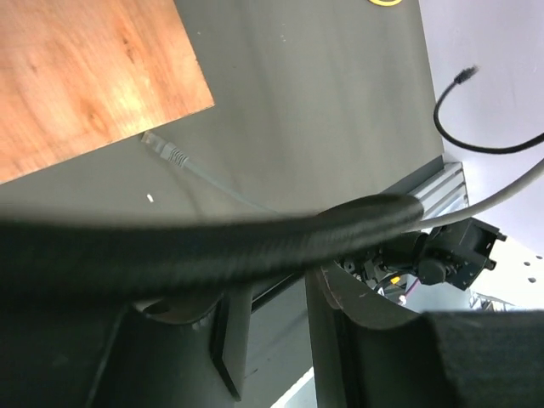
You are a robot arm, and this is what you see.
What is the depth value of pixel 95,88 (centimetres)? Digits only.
26.0
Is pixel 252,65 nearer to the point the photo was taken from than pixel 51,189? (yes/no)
no
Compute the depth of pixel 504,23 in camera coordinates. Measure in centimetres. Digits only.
55.4
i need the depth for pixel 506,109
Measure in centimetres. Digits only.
59.9
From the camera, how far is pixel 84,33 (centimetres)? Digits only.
25.5
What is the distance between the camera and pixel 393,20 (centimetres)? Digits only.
53.7
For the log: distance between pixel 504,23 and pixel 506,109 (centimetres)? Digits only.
14.3
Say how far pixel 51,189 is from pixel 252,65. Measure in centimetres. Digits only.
23.3
